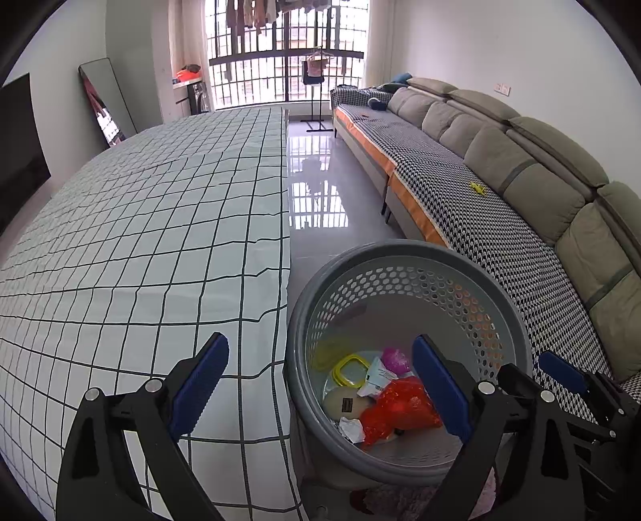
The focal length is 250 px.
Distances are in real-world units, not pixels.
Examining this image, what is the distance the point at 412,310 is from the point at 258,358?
259 millimetres

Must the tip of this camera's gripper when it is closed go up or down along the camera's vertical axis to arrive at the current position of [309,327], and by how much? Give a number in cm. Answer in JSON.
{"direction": "down", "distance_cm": 2.3}

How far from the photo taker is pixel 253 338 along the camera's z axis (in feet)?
0.566

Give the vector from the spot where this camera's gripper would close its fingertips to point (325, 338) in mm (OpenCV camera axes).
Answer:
(7, 60, 189)

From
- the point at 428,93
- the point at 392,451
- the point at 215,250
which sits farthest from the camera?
the point at 428,93

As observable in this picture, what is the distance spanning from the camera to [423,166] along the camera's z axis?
3.480 ft

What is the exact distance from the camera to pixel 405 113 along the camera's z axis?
188.5 cm

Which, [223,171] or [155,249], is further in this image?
[223,171]

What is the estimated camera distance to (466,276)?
0.893 feet

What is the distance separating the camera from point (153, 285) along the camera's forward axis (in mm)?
204

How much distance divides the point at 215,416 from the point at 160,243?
20.9 centimetres

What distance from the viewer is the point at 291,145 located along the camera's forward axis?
7.966ft

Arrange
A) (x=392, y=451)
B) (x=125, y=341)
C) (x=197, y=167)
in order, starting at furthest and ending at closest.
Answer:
1. (x=197, y=167)
2. (x=392, y=451)
3. (x=125, y=341)

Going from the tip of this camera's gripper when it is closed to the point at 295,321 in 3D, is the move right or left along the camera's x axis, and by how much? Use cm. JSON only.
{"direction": "left", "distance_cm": 2.2}

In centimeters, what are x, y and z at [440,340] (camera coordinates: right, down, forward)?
(17.9, 10.9, 32.8)

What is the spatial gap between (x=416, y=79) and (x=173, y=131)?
2496 mm

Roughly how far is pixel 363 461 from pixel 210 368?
13.1 cm

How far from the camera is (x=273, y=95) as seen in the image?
2.999m

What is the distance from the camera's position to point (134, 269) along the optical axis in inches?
8.52

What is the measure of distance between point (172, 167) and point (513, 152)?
149.6cm

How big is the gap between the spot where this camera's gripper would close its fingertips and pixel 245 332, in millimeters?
74

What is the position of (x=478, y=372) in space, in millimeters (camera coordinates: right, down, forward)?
(209, 138, 255)

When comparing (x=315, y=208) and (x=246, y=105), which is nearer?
(x=315, y=208)

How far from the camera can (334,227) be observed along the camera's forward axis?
1.472m

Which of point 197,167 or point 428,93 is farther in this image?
point 428,93

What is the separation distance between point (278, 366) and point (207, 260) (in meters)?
0.141

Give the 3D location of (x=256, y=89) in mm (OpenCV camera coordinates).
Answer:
(-978, -2688, 2890)
